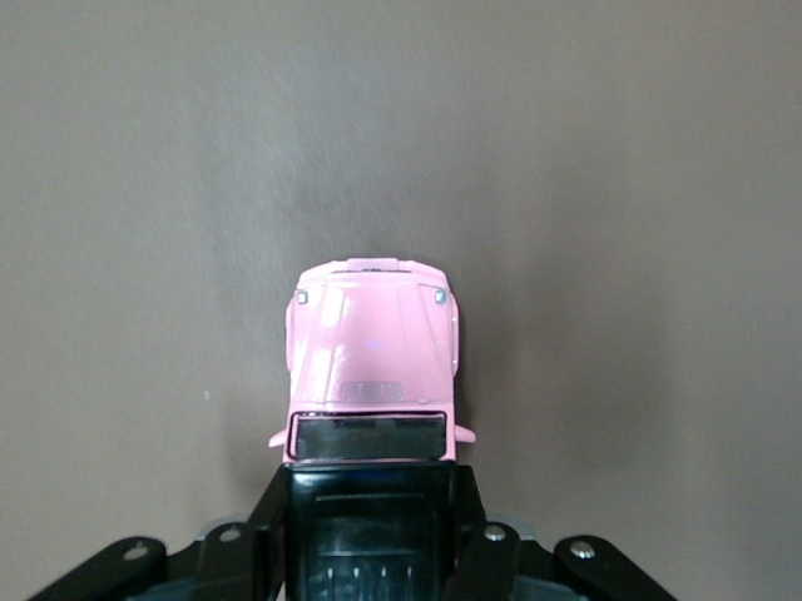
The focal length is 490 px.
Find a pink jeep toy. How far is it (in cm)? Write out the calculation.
Pixel: (371, 322)
Edge pixels: (369, 260), (372, 460)
Apparent size = sqrt((372 - 369)**2 + (460 - 260)**2) = 200 px
Actual size ~ 5.5 cm
Distance = focal length * actual size / apparent size = 490 * 5.5 / 200 = 13.5 cm
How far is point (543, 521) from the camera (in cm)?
16.8
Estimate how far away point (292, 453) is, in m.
0.123
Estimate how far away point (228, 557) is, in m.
0.104
